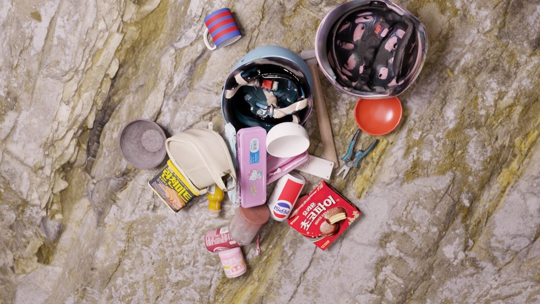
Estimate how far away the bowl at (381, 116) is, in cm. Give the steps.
Edge pixels: (353, 115), (402, 115)
True span ~ 12.8 cm
Span in pixels = 402 - 353 = 49 px
Focal length ~ 390 px
Depth = focal length * true span / span in pixels = 390 * 12.8 / 49 = 101.9 cm
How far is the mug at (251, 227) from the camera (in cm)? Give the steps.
Edge pixels: (264, 203), (240, 244)
True span ~ 13.3 cm
Span in pixels = sqrt((264 - 240)**2 + (244 - 203)**2) = 48 px
Depth = focal length * true span / span in pixels = 390 * 13.3 / 48 = 108.1 cm
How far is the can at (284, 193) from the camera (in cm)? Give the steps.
Edge pixels: (296, 172), (273, 218)
True span ~ 14.4 cm
Span in pixels = sqrt((296 - 273)**2 + (218 - 172)**2) = 51 px
Depth = focal length * true span / span in pixels = 390 * 14.4 / 51 = 110.1 cm
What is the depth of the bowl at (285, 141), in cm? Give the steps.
Edge pixels: (265, 139), (309, 139)
True span ~ 10.6 cm
Span in pixels = 309 - 265 = 44 px
Depth = focal length * true span / span in pixels = 390 * 10.6 / 44 = 94.0 cm
